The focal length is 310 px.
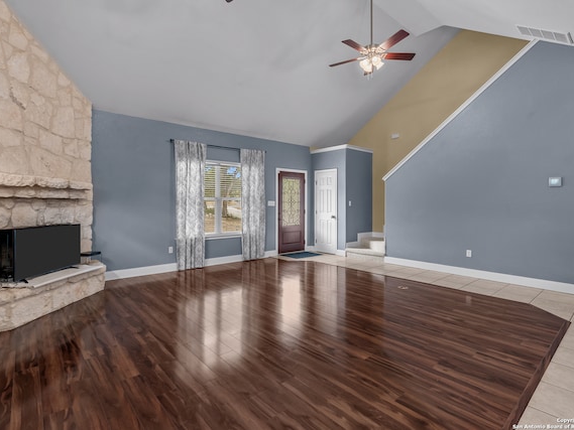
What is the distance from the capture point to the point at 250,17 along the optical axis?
4.48 m

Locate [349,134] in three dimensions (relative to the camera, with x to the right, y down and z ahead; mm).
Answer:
(1709, -2217, 8604)

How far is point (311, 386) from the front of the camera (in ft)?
7.13

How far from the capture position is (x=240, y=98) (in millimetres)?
5801

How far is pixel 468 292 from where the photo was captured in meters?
4.52

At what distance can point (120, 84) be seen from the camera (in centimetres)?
467

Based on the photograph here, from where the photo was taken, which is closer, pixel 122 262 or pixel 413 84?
pixel 122 262

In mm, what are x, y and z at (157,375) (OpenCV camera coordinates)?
(-961, 1191, 2276)

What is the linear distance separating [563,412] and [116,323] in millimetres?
3745

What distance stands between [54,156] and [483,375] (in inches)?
211

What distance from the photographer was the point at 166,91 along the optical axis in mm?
5082

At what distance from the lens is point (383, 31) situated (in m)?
5.96

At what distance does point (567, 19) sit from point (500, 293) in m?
3.31

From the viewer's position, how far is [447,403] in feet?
6.61

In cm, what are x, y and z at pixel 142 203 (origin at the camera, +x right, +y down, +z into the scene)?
(-256, -20, 542)

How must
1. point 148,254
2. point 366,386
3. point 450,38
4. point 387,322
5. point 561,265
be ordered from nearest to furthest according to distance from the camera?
1. point 366,386
2. point 387,322
3. point 561,265
4. point 148,254
5. point 450,38

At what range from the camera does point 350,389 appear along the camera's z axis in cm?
214

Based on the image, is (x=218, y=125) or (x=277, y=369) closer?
(x=277, y=369)

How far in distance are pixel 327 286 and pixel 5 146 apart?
14.8 feet

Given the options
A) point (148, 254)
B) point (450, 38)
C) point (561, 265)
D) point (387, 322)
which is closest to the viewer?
point (387, 322)

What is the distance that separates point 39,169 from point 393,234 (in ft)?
19.8

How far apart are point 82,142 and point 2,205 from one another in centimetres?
158

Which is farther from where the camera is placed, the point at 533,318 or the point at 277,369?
the point at 533,318
